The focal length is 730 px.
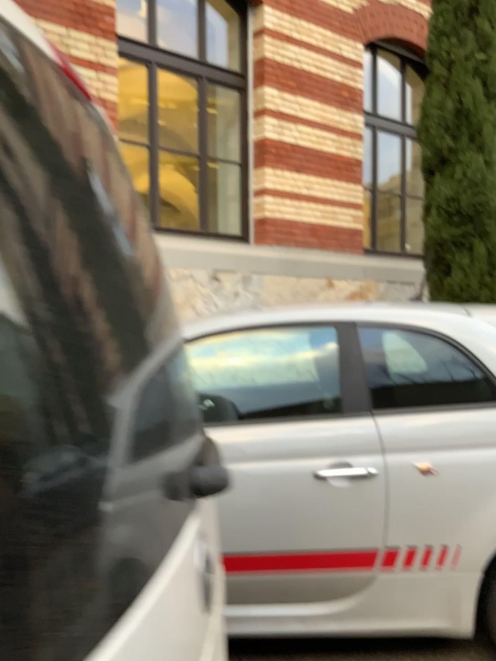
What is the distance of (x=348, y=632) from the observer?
109 inches

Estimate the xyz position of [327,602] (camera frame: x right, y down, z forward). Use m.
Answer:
(0.31, 1.04, 2.75)

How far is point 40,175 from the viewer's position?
26.9 inches

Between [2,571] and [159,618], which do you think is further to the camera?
[159,618]

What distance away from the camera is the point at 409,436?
2.76m

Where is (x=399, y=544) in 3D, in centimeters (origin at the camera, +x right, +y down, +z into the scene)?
(57, 81, 272)

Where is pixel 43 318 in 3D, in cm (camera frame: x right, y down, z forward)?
(-16, -1, 56)

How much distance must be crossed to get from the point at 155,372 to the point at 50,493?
0.38m

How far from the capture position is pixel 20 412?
1.63ft

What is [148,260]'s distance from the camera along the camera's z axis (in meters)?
0.99

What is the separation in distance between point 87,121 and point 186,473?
45 cm

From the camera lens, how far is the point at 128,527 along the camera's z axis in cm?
73

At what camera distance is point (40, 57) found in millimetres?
791

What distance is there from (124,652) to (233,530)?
7.08ft

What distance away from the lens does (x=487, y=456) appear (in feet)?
8.95

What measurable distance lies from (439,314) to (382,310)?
0.29 m

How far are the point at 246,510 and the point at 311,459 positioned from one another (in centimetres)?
31

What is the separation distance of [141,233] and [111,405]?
406mm

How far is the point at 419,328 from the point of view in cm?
294
